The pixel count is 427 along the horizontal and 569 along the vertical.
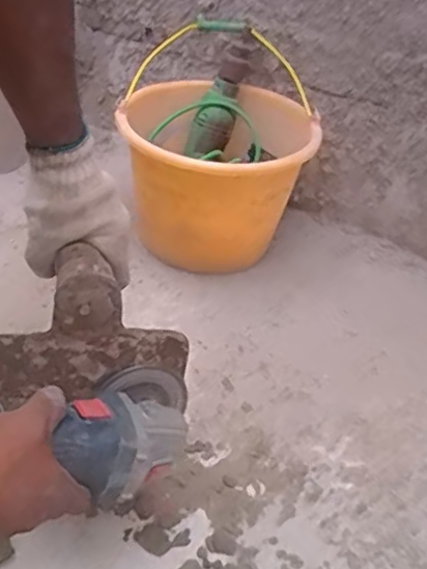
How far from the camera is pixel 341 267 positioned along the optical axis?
38.48 inches

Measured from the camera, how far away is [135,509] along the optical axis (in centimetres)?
63.9

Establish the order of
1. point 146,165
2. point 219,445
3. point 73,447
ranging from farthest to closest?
point 146,165, point 219,445, point 73,447

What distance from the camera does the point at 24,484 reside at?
386 millimetres

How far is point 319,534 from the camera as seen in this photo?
0.63 meters

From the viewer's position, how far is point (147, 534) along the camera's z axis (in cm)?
61.8

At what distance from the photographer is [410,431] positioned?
73.2 cm

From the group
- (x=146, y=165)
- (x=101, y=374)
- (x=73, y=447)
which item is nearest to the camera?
(x=73, y=447)

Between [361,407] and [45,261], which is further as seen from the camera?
[361,407]

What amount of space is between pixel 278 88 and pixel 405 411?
1.663 feet

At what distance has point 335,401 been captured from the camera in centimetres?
75.9

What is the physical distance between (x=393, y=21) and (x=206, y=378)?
20.32 inches

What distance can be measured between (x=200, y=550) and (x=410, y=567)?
0.19 meters

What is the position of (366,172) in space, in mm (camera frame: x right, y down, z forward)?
(224, -169, 964)

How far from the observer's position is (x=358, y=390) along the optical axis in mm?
775

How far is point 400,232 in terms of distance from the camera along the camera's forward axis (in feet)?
3.23

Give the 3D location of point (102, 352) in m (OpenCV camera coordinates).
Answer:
(-0.094, 0.056, 0.524)

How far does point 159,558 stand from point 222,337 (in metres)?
0.30

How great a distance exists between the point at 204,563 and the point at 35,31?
1.583 feet

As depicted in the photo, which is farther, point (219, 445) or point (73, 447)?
point (219, 445)

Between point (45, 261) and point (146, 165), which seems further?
point (146, 165)

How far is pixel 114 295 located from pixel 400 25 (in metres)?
0.57

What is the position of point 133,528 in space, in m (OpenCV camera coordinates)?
(-0.080, 0.235, 0.623)
